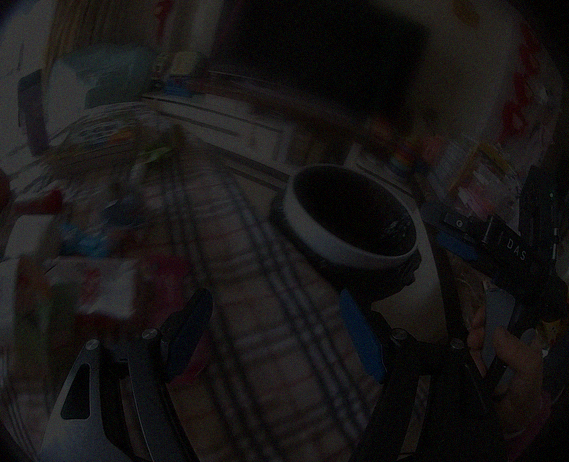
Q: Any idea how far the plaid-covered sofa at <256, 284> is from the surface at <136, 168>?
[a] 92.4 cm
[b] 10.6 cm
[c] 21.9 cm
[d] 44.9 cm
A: c
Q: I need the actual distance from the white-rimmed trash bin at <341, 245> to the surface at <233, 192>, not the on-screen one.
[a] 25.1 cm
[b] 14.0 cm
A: b
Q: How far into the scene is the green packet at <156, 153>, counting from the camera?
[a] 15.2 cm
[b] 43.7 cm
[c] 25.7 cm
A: c
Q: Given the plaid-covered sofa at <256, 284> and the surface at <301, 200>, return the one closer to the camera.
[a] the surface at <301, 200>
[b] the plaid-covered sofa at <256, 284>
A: b
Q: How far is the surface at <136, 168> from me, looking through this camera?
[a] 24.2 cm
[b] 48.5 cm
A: a
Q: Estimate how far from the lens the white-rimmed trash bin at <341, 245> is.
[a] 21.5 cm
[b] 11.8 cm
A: a
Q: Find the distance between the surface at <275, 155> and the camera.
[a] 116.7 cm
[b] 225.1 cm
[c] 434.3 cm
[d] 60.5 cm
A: a
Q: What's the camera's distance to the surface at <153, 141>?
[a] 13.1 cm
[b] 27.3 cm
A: b
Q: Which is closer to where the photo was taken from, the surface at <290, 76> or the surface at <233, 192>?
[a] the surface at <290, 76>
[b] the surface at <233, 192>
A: b
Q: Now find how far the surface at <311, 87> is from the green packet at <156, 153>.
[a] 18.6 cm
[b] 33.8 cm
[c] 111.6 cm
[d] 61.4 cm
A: c
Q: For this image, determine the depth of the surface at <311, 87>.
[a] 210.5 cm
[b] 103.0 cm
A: b
